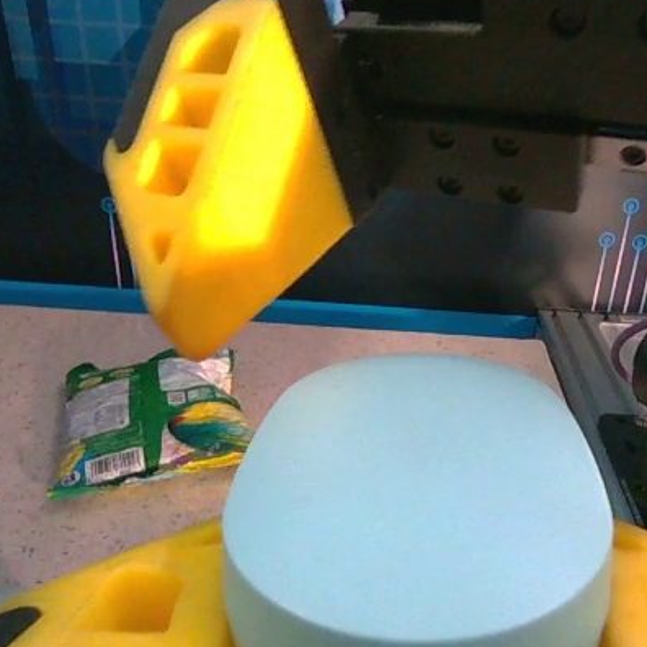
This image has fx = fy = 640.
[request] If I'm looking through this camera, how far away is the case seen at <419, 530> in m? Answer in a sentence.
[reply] The photo places the case seen at <419, 530> at a depth of 0.058 m.
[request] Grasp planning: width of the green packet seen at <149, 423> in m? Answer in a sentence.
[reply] For the green packet seen at <149, 423>, the width is 0.122 m.
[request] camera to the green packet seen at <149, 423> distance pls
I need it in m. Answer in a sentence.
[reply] In this image, the depth of the green packet seen at <149, 423> is roughly 0.439 m.
